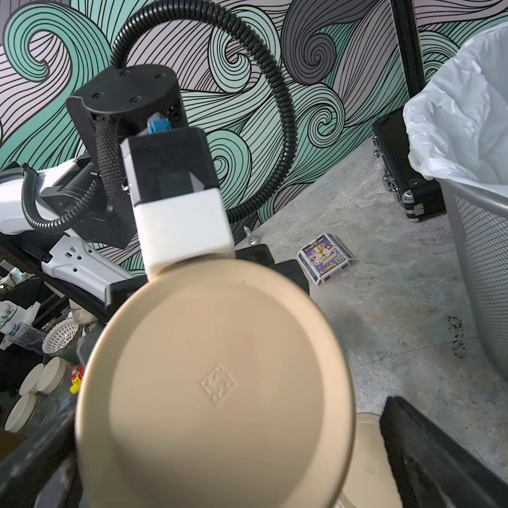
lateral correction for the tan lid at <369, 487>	right
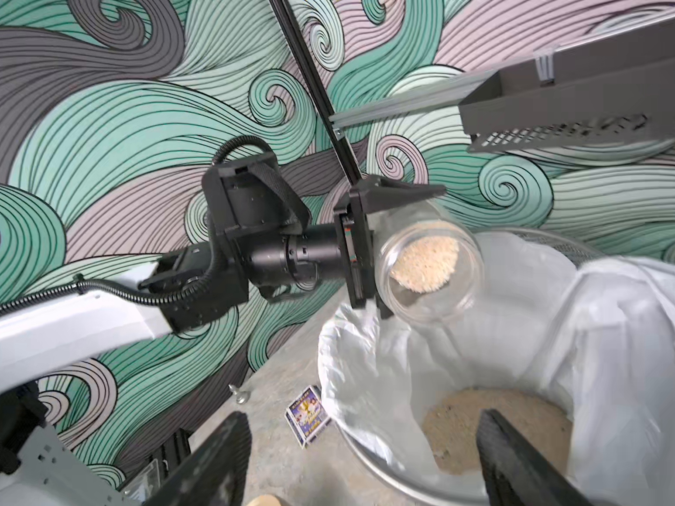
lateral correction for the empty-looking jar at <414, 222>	right
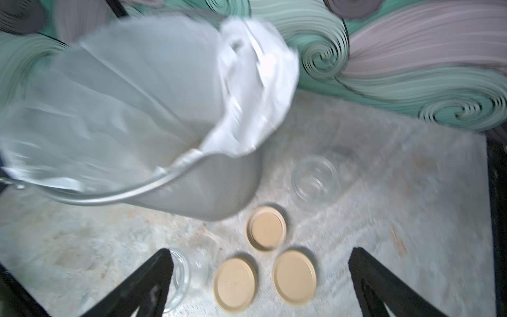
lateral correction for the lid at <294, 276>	right
